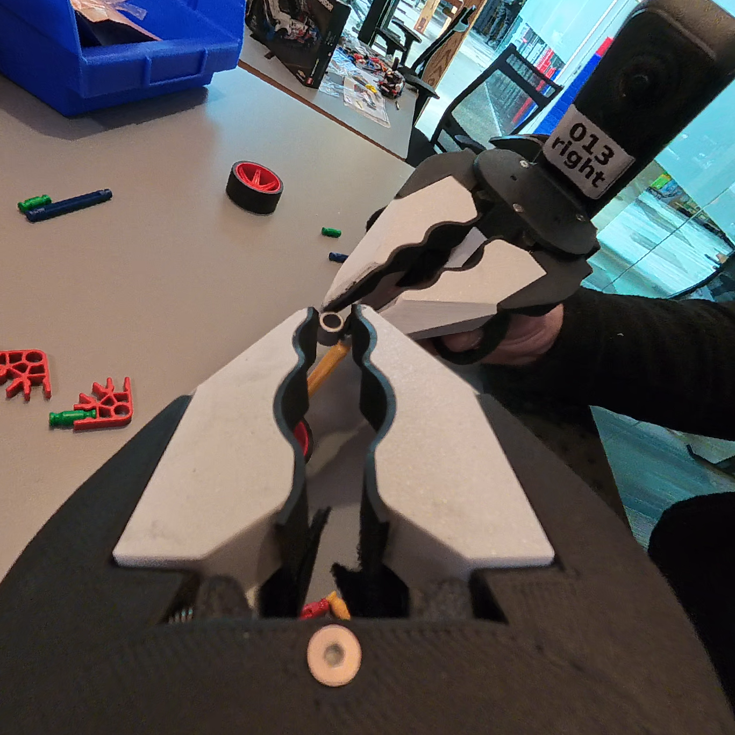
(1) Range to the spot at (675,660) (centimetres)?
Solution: 5.6 cm
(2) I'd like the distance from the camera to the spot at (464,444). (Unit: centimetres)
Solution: 8.4 cm
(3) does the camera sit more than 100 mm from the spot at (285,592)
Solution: Yes
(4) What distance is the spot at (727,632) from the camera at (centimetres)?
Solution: 25.6 cm
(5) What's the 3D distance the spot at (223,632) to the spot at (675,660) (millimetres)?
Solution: 54 mm
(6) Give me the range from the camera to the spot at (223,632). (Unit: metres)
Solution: 0.051 m
